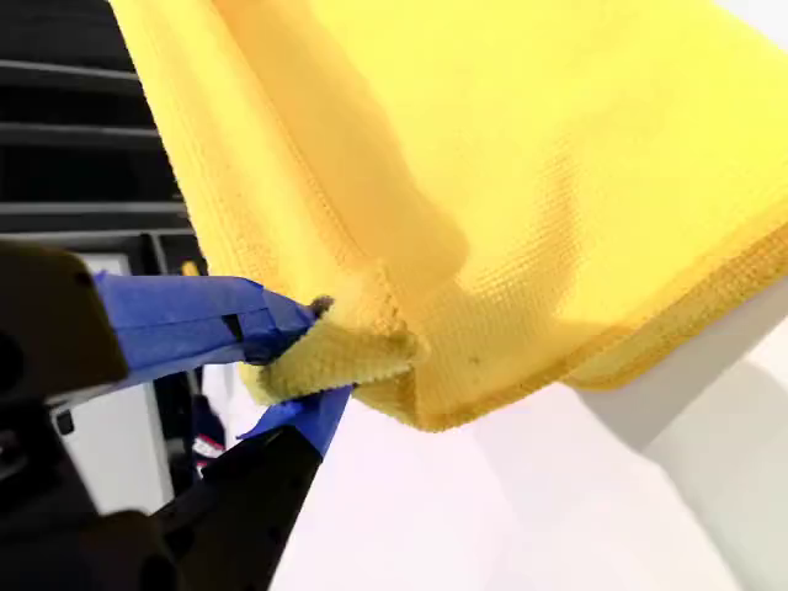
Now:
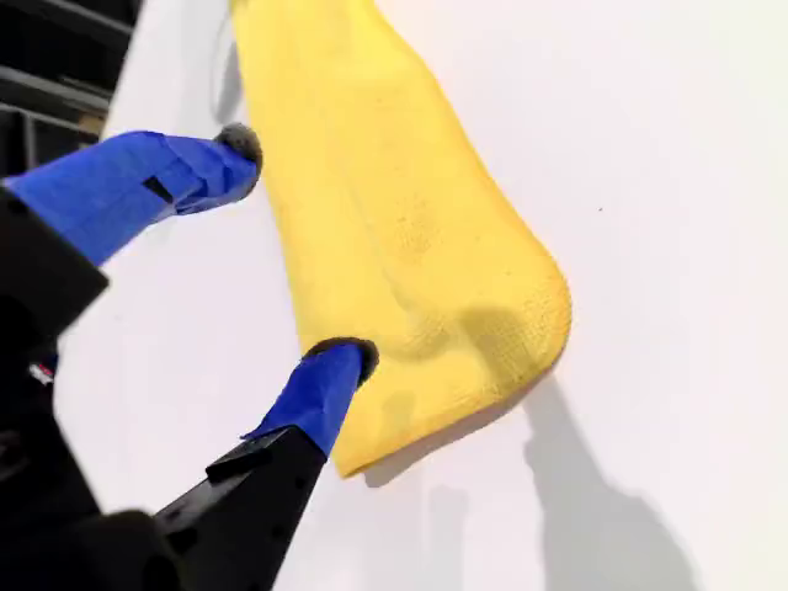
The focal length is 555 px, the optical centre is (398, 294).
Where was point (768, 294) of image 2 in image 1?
out of view
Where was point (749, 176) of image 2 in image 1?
out of view
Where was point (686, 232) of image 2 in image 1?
out of view
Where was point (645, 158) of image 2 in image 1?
out of view
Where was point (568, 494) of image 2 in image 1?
out of view
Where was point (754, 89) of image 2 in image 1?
out of view
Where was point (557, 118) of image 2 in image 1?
out of view
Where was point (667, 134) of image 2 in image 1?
out of view
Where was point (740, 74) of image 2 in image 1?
out of view
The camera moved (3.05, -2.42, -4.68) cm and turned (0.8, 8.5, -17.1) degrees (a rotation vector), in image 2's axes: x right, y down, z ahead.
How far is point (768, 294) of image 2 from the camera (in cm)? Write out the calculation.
Match in image 1: out of view, so can't triangulate
Estimated depth: about 15.3 cm
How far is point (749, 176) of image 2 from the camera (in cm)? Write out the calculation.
Match in image 1: out of view, so can't triangulate
Estimated depth: about 15.5 cm
